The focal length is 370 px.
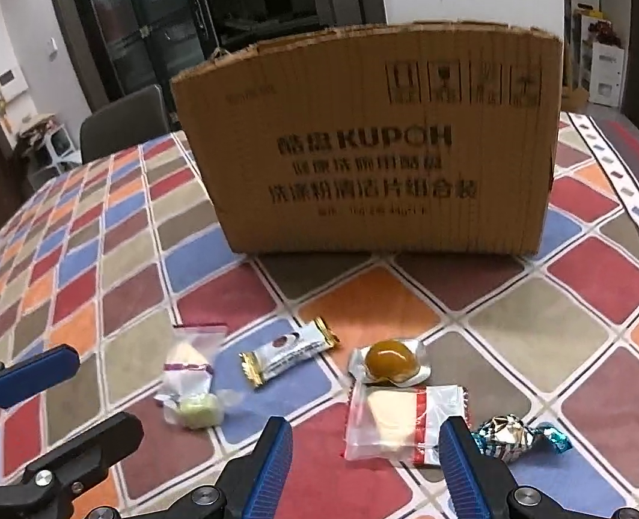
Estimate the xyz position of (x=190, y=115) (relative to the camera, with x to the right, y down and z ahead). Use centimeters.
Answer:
(-8.4, -9.5, 21.7)

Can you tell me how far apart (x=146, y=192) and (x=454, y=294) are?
1.466ft

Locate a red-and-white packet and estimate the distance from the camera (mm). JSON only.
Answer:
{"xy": [406, 421], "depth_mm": 156}

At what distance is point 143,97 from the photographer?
31.45 inches

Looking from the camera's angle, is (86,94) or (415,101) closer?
(415,101)

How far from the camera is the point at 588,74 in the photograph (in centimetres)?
228.8

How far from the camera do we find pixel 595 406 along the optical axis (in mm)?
140

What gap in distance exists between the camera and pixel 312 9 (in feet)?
9.329

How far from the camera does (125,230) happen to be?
0.414 meters

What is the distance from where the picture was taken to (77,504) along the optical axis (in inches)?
6.39

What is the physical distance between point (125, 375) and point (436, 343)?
0.216 metres

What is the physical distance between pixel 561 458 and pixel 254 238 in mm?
243

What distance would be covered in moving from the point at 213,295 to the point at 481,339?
192 mm

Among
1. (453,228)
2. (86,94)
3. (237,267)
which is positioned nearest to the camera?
(453,228)

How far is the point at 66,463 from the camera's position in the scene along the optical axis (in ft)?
0.302

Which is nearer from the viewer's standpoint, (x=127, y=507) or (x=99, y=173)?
(x=127, y=507)

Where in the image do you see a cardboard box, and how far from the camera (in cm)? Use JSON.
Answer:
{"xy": [378, 151], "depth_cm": 20.6}

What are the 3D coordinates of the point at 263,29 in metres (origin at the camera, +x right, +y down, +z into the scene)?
(-0.556, -2.086, 2.853)

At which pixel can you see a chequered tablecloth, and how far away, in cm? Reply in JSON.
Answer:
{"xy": [601, 283], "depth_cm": 19.7}

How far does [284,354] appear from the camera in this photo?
20.4 centimetres
